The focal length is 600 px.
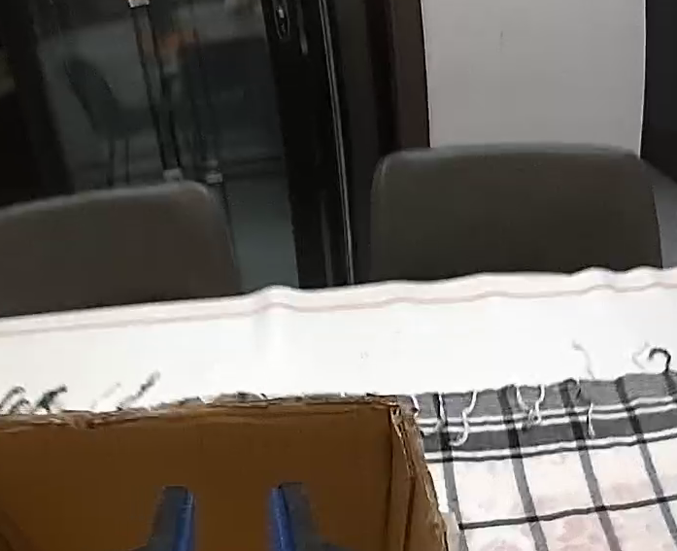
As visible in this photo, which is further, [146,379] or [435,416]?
[146,379]

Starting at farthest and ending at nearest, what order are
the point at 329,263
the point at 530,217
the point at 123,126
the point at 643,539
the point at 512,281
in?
the point at 329,263 → the point at 123,126 → the point at 530,217 → the point at 512,281 → the point at 643,539

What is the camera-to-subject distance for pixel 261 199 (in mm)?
1604

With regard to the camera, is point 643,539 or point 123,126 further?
point 123,126

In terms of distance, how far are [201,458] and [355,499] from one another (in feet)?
0.260

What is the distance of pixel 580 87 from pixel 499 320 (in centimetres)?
104.9

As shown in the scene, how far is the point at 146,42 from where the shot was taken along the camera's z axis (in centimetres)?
135.3

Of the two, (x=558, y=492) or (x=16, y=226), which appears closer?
(x=558, y=492)

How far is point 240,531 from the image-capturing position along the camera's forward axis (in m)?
0.287

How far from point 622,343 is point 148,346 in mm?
458

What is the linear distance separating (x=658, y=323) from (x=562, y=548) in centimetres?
30.5

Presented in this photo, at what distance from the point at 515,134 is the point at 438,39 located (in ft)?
0.984

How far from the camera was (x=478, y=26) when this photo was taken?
4.200 ft

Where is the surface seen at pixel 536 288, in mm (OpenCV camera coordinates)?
(210, 9, 611)

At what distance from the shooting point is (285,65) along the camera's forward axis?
4.578ft

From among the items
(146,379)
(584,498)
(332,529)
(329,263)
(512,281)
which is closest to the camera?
(332,529)

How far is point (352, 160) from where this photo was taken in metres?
1.571

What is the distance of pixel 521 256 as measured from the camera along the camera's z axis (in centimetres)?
67.5

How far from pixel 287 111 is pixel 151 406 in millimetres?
1109

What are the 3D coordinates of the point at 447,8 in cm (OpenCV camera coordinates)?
(26.5, -60.6, 125.7)

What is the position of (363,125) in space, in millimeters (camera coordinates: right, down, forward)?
(74, -389, 1533)

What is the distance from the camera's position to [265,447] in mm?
259

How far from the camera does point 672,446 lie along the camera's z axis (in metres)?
0.405
